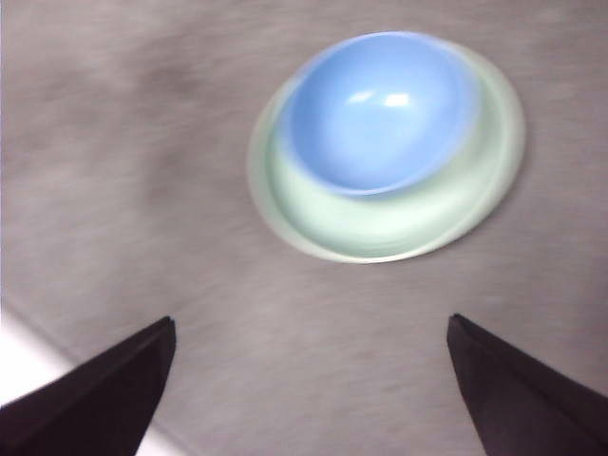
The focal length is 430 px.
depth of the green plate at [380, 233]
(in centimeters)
Looks like 32.9 centimeters.
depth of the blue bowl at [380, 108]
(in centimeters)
Looks like 37.2 centimeters.
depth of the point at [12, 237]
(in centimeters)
Looks like 42.2 centimeters.
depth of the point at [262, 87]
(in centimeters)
Looks like 41.6 centimeters.
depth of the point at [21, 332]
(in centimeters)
Looks like 37.8 centimeters.
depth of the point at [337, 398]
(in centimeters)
Looks like 29.7 centimeters.
